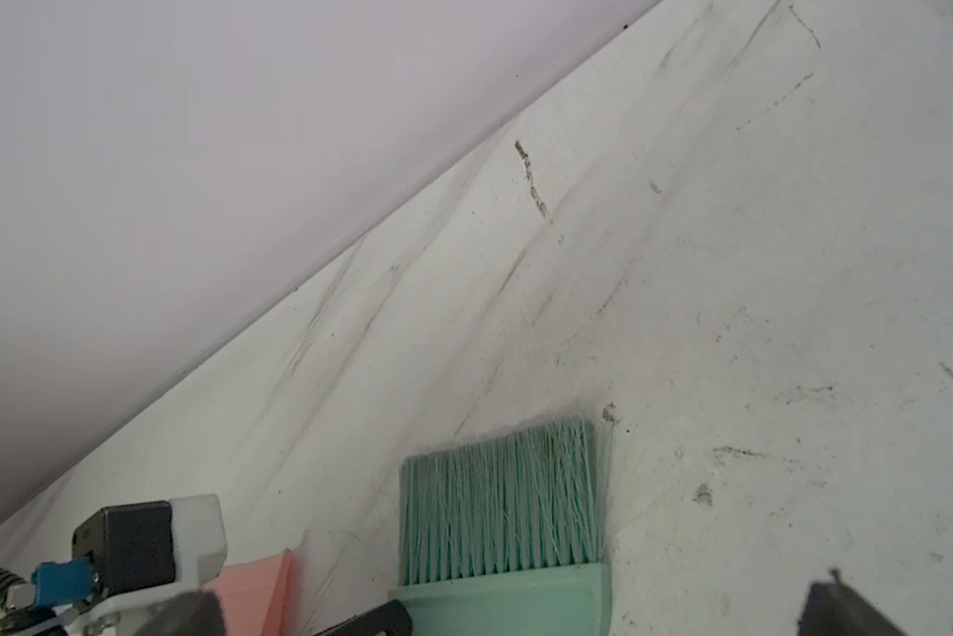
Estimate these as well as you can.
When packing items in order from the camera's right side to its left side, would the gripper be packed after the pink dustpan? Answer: No.
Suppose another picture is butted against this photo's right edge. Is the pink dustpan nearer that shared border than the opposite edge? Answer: No.
